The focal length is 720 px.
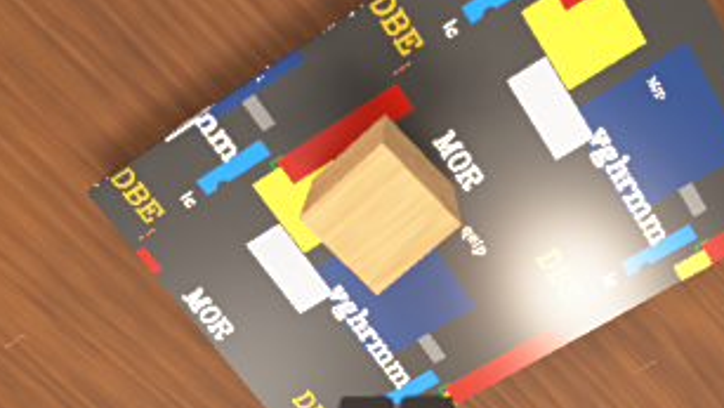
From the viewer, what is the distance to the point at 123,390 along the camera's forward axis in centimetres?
29.1

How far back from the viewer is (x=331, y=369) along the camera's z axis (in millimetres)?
264

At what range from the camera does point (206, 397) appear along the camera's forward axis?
0.952ft

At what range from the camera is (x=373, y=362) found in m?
0.262

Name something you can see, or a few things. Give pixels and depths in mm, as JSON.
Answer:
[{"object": "cube", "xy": [380, 206], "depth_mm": 205}, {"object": "book", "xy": [529, 130], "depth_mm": 228}]

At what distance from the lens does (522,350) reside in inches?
10.14

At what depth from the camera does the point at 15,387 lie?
29.3cm

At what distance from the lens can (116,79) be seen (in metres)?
0.246
